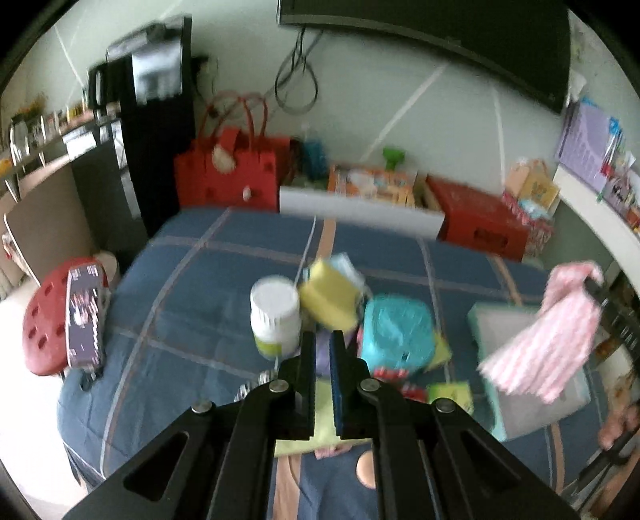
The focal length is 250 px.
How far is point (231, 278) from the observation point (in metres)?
0.38

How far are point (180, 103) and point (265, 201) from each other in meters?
0.43

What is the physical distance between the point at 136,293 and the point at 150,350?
0.396ft

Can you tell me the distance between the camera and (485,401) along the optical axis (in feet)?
0.85

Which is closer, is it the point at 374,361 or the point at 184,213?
the point at 374,361

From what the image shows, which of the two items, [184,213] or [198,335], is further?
[184,213]

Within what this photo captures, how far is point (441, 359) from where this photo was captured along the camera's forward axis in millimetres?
286

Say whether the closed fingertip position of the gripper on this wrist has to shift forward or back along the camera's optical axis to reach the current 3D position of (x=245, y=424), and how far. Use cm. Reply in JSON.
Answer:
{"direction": "back", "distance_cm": 7.3}

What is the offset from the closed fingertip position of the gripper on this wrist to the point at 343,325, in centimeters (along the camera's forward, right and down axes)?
(13.5, 2.7, 2.1)

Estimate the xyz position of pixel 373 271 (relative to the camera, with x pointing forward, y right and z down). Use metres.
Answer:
(0.425, 0.097, -0.007)

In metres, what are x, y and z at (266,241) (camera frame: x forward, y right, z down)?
(0.456, -0.099, -0.065)

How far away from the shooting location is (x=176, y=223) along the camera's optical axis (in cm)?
48.0

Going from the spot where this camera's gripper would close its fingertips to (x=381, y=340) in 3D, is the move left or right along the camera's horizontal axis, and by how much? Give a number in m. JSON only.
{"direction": "right", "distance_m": 0.064}

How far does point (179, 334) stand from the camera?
296 mm

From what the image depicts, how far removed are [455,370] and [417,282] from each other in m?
0.17

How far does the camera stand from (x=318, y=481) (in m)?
0.19

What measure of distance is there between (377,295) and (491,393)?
0.24 m

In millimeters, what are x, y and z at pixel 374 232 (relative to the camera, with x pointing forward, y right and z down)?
(517, 120, -93)

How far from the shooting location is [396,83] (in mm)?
561

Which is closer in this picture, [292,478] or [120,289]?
[292,478]

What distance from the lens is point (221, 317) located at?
0.33m

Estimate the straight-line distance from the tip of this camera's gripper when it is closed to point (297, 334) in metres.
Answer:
0.14

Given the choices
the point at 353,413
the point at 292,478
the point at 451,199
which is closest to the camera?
the point at 353,413

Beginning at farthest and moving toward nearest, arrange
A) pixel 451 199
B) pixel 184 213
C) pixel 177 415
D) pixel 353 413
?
1. pixel 451 199
2. pixel 184 213
3. pixel 177 415
4. pixel 353 413

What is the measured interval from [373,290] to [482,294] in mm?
236

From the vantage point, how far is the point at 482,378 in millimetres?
285

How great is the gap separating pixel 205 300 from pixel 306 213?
0.33 metres
